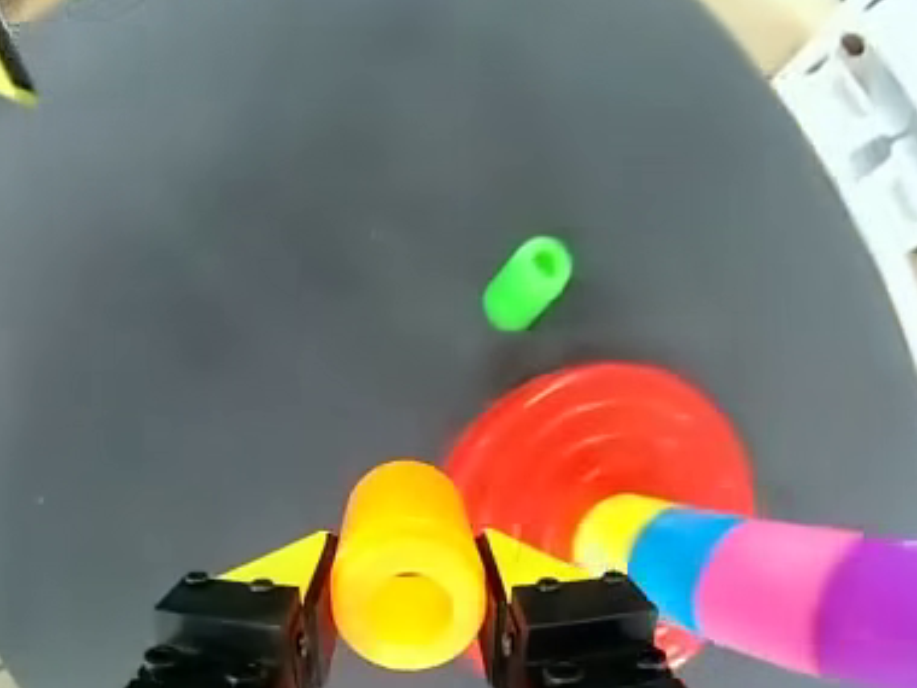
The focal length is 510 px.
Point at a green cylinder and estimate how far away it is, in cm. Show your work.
Position in the image: (532, 278)
Edges: (504, 262), (547, 305)
Apparent size = √((547 − 504)² + (305 − 262)²) = 61 px
Physical size ≈ 2.4 cm
Distance = focal length × physical size / apparent size = 510 × 2.4 / 61 = 20.1 cm
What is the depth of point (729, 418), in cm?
24.7
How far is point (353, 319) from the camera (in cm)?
24.1
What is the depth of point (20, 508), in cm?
20.5
